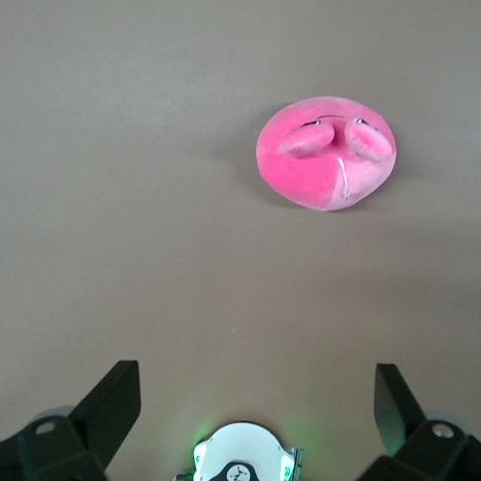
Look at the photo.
Which side would I find the ear at (367, 142) on relative to my fingers, left or right? Tell me briefly.
Answer:
Measured against the claw, the ear at (367, 142) lies right.
For alignment with the pink toy at (326, 151), what lateral step should the arm take (centimeters)? Use a full sentence.
Answer:
Lining my fingers up with the pink toy at (326, 151) takes a sideways move of 6.1 cm right.
Camera-to-pink toy at (326, 151) range (centimeters)? Use a full sentence.
Answer:
The pink toy at (326, 151) lies at roughly 46.7 cm from the camera.
For this image, determine the depth of the ear at (367, 142). Use centimeters. Use a full sentence.
Answer:
The camera is separated from the ear at (367, 142) by 43.2 cm.
